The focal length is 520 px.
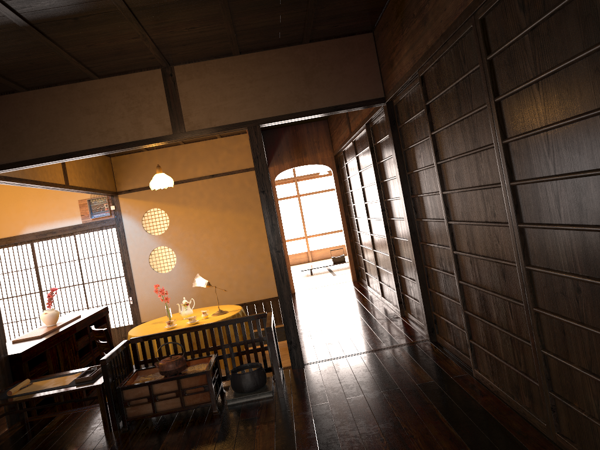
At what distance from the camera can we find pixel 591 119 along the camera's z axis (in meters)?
1.71

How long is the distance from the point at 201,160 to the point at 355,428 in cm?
583

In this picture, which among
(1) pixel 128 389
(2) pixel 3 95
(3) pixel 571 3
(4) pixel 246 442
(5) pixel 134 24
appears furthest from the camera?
(2) pixel 3 95

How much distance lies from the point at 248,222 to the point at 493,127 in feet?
19.6

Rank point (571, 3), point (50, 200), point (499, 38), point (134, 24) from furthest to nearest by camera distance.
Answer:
1. point (50, 200)
2. point (134, 24)
3. point (499, 38)
4. point (571, 3)

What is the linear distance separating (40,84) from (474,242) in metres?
3.44

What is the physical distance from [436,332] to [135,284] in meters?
5.25

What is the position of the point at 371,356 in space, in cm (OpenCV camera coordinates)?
(57, 118, 417)

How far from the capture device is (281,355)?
6338mm

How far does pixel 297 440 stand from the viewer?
2887 mm

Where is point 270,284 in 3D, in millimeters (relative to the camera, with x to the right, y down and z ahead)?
(-452, 1162, 8100)

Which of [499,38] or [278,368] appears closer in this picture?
[499,38]

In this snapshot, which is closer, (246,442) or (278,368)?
(246,442)

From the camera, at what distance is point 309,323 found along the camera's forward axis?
5780 millimetres

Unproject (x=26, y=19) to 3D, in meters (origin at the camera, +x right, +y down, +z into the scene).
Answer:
(-1.55, -1.08, 2.94)

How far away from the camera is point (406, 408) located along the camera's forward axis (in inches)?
120

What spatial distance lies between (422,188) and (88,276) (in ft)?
29.2

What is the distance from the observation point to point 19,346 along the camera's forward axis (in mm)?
4559

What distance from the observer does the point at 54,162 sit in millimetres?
4211

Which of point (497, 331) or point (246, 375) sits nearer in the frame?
point (497, 331)

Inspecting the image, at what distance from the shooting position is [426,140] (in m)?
3.60

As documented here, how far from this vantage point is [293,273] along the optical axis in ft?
35.1

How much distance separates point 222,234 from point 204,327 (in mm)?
3991
